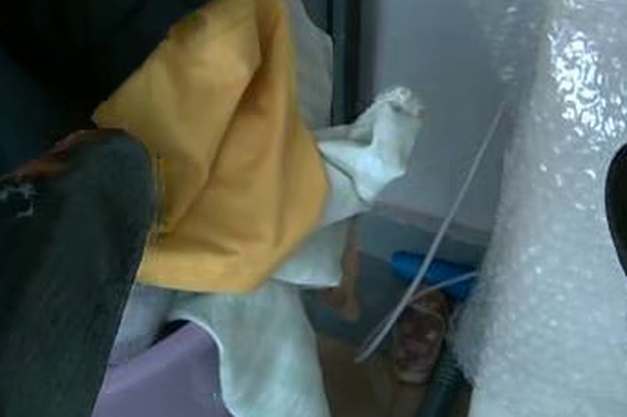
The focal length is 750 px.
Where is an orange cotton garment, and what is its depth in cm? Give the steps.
Pixel: (209, 101)
Opposite edges: (180, 20), (243, 289)
Span in pixels = √((243 - 180)² + (289 - 20)²) = 276 px
Physical span ≈ 13.4 cm
Distance from the camera = focal length · physical span / span in pixels = 750 · 13.4 / 276 = 36.4 cm
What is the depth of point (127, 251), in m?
0.094
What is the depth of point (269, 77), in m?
0.397
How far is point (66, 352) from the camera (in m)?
0.072
